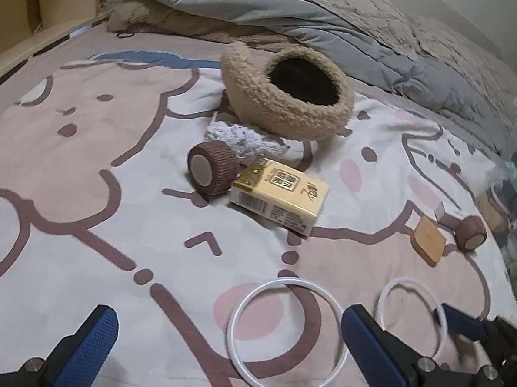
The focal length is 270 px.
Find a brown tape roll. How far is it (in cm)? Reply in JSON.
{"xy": [211, 161], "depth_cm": 21.1}
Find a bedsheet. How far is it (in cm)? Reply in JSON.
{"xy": [74, 209], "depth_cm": 20.1}
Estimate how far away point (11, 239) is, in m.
0.167
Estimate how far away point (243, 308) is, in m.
0.174
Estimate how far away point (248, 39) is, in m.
0.534
